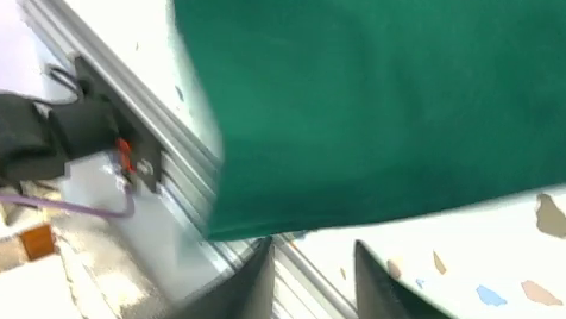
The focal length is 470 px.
How far in front of the tool tip does the rail @ (x=165, y=155) sit along the approach axis, ignoring sideways offset? Roughly is fine. Tell me briefly.

The rail @ (x=165, y=155): 24 cm.

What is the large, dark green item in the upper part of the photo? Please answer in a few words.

A piece of green cloth

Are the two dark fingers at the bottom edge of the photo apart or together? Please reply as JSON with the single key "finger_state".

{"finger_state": "apart"}

State the lateral offset of the rail @ (x=165, y=155) with respect to the gripper tips. Roughly is fine. Tell me briefly.

Looks like 15 cm to the left.

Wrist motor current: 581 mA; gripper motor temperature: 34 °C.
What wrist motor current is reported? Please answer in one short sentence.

The reported wrist motor current is 581 mA.

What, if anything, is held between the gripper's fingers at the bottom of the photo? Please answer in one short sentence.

Nothing appears to be held between the gripper's fingers.

